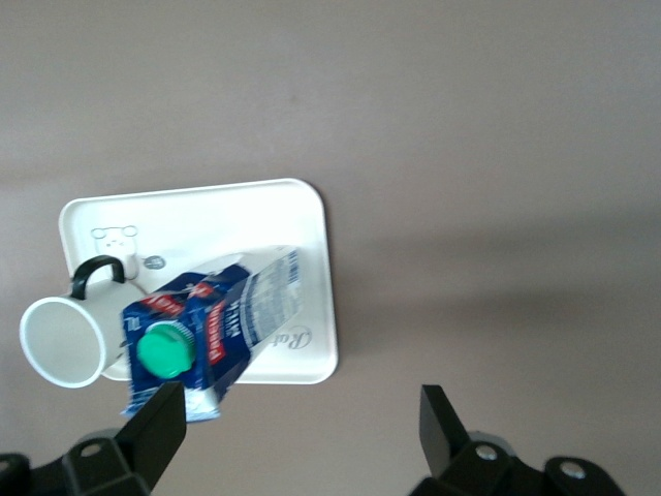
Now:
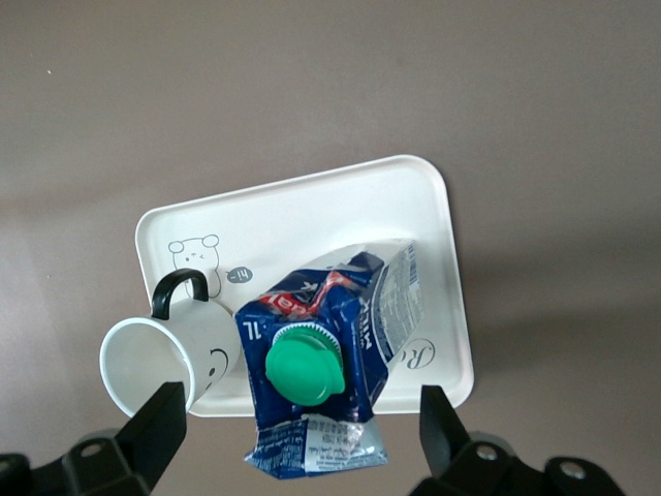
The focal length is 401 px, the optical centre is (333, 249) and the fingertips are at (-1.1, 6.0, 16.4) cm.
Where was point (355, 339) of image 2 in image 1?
[202, 334]
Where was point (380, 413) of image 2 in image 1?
[252, 383]
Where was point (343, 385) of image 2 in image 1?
[189, 366]
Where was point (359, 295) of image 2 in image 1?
[211, 303]
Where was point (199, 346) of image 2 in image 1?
[112, 323]
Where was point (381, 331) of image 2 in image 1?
[250, 322]
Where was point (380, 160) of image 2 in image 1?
[271, 181]
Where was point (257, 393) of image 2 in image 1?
[133, 368]
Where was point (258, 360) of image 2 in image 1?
[134, 345]
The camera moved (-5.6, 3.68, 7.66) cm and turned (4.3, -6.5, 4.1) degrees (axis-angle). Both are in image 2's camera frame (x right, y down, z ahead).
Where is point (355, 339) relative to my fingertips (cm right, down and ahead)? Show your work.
In image 1: (202, 334)
Lens distortion: small
Corrected for the turn = (202, 334) rotated by (-4.3, 6.5, -4.1) degrees = (256, 371)
Shift in x = 256 - 355 = -99 px
Pixels from centre = 256 - 333 = -77 px
Depth = (focal length × move right - pixels from centre × move ahead) / shift = (401 × (-5.6) - (-77) × 7.66) / (-99) = (-2245.6 - (-589.82)) / (-99) = -1655.78 / (-99) = 16.7 cm
Right of the camera = (x - centre x) × depth / focal length = (355 - 333) × 16.7 / 401 = 0.9 cm
Down from the camera = (y - centre y) × depth / focal length = (339 - 249) × 16.7 / 401 = 3.7 cm
From the fingertips = (right, down, depth) - fingertips = (0.9, 3.7, 16.7) - (-1.1, 6.0, 16.4) = (2.0, -2.3, 0.3) cm
Would closing now pinch that exact spot? no
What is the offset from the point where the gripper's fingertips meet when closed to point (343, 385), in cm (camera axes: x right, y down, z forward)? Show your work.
In image 1: (189, 366)
Lens distortion: small
Corrected for the turn = (189, 366) rotated by (-4.3, 6.5, -4.1) degrees = (245, 403)
Shift in x = 245 - 343 = -98 px
Pixels from centre = 245 - 333 = -88 px
Depth = (focal length × move right - pixels from centre × move ahead) / shift = (401 × (-5.6) - (-88) × 7.66) / (-98) = (-2245.6 - (-674.08)) / (-98) = -1571.52 / (-98) = 16.0 cm
Right of the camera = (x - centre x) × depth / focal length = (343 - 333) × 16.0 / 401 = 0.4 cm
Down from the camera = (y - centre y) × depth / focal length = (385 - 249) × 16.0 / 401 = 5.4 cm
From the fingertips = (right, down, depth) - fingertips = (0.4, 5.4, 16.0) - (-1.1, 6.0, 16.4) = (1.5, -0.6, -0.4) cm
Would closing now pinch that exact spot? yes
